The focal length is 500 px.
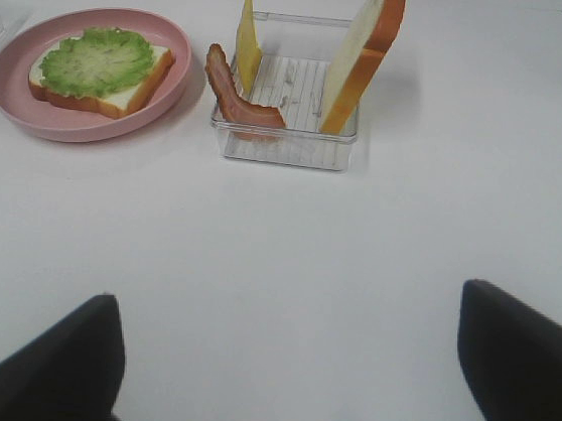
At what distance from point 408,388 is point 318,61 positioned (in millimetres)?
373

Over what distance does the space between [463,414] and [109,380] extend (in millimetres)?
293

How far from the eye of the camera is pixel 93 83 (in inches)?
19.91

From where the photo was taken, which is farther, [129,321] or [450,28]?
[450,28]

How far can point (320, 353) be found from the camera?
1.194ft

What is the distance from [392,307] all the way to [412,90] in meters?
0.27

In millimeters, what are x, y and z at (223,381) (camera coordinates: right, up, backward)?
(-40, -117, -352)

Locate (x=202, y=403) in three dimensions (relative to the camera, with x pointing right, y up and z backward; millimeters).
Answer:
(-52, -128, -343)

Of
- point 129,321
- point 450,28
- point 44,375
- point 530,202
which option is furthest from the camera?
point 450,28

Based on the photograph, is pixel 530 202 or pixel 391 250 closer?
pixel 391 250

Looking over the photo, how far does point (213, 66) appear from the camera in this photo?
0.44 metres

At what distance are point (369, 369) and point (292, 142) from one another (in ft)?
0.66

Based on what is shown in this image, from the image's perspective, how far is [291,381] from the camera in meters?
0.35

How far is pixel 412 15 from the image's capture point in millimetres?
637

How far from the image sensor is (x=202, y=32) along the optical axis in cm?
60.9

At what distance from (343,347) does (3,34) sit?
21.46 inches

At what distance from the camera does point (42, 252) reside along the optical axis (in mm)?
415

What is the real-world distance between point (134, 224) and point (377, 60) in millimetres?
248

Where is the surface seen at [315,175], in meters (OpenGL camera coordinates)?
(0.033, 0.033, -0.469)

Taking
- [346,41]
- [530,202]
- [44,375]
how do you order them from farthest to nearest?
[346,41] → [530,202] → [44,375]

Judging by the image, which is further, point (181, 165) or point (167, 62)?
point (167, 62)

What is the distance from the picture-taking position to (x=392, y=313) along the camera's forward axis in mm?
383

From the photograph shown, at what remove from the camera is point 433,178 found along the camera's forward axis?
0.47 meters
